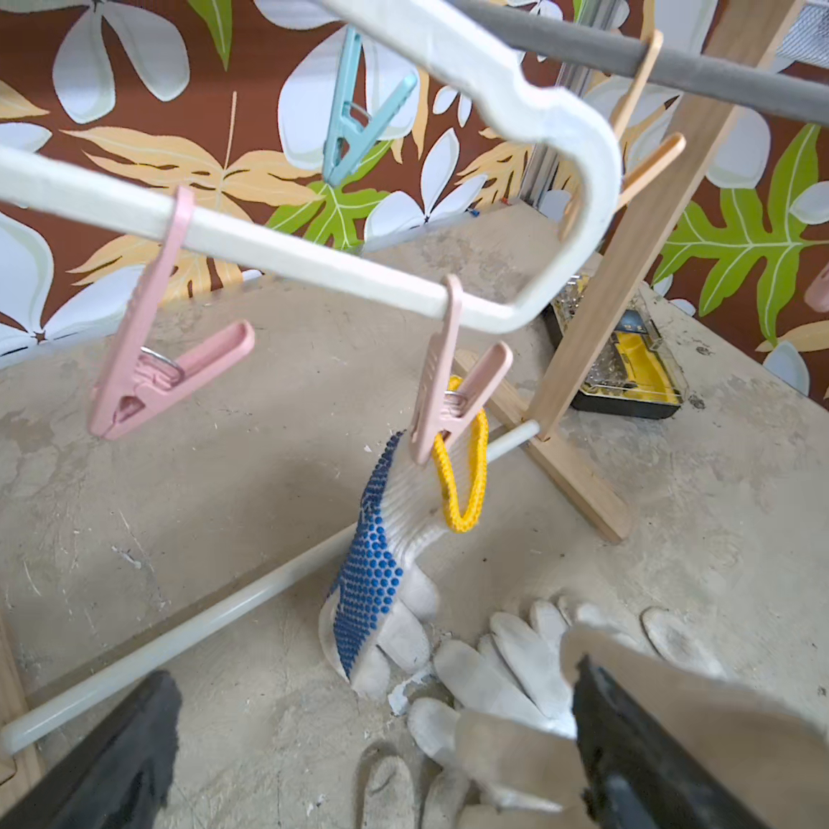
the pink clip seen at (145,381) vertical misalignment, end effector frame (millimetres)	up: 32
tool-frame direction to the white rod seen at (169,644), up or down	down
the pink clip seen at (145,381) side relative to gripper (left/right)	left
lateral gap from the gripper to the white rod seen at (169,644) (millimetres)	left: 125
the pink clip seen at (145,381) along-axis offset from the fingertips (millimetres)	74
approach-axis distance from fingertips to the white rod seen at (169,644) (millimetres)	136
